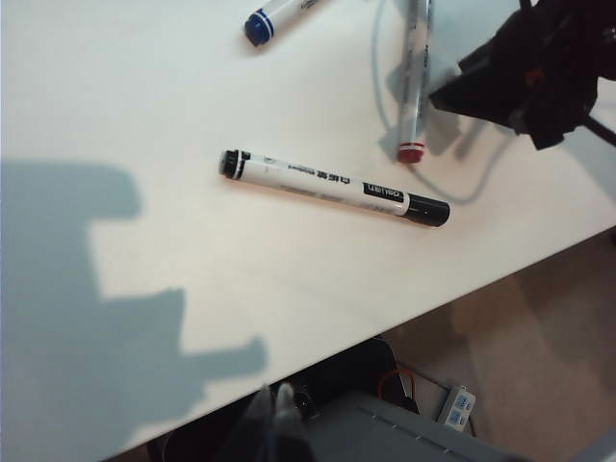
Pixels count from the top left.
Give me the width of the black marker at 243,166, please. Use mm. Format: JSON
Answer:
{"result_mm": 15}
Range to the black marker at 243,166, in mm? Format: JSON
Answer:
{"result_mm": 229}
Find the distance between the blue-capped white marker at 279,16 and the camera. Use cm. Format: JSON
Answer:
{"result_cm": 24.5}
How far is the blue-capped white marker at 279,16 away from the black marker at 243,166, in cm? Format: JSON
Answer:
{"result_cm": 8.9}
